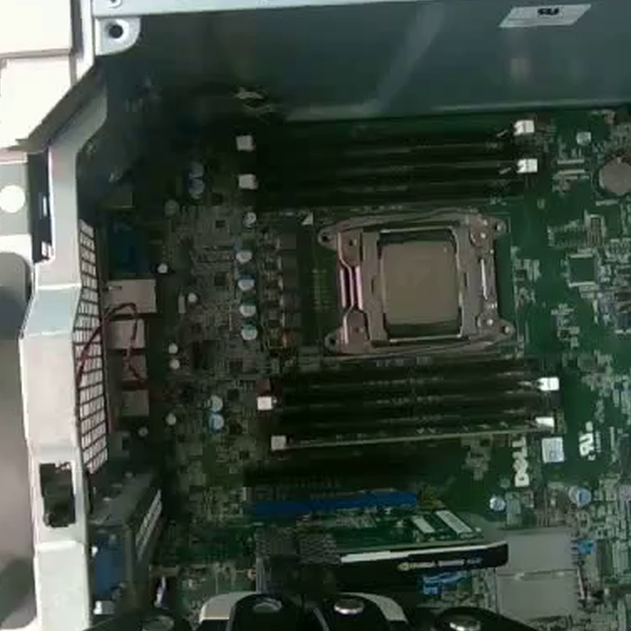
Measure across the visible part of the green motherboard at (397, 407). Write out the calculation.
Real size: about 25.9 cm
Opposite edges: (380, 122), (410, 603)
Size in pixels = sqrt((410 - 380)^2 + (603 - 122)^2) = 482 px
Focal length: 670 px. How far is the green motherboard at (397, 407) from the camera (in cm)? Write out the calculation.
Distance = focal length * real size / size in pixels = 670 * 25.9 / 482 = 36.0 cm
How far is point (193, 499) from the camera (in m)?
0.354
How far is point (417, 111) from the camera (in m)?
0.357
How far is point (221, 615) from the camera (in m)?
0.114
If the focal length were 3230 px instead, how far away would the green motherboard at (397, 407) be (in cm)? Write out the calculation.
Distance = focal length * real size / size in pixels = 3230 * 25.9 / 482 = 173.6 cm
